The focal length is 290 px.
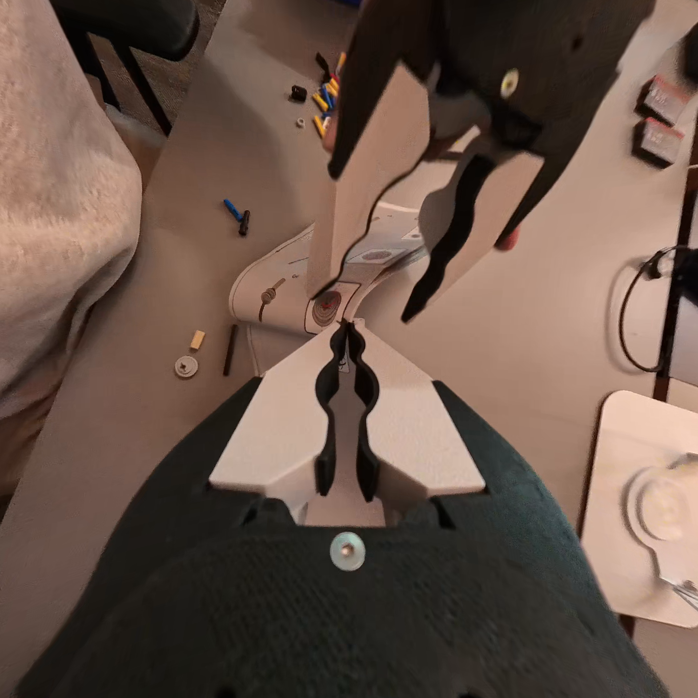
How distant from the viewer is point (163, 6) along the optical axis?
283 mm

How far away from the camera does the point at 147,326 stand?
26.4 centimetres

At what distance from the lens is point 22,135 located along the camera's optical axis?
0.173m

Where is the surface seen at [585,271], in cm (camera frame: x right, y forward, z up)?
(27.4, 33.9, 9.0)

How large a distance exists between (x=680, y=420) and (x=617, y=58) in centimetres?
41.0

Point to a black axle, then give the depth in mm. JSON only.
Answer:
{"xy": [230, 349], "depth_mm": 268}

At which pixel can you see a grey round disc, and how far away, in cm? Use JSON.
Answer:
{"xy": [186, 365], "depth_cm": 26.1}

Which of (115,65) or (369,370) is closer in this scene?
(369,370)

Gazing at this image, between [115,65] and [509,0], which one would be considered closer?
[509,0]

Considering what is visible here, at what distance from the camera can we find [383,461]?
6.9 centimetres

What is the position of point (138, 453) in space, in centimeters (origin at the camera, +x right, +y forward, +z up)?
(-18.2, 25.3, -9.0)

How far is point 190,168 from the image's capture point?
0.928 ft

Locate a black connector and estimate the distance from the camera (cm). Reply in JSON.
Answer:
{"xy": [244, 224], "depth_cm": 27.9}

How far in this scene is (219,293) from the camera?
276 mm

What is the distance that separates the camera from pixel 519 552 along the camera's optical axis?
0.053 meters

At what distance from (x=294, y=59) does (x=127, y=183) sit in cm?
21.8

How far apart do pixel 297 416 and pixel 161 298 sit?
0.830 feet

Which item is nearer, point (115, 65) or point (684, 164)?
point (684, 164)

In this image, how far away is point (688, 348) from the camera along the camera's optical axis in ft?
1.152

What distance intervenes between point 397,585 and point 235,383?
251 millimetres

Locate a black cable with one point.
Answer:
[622,329]
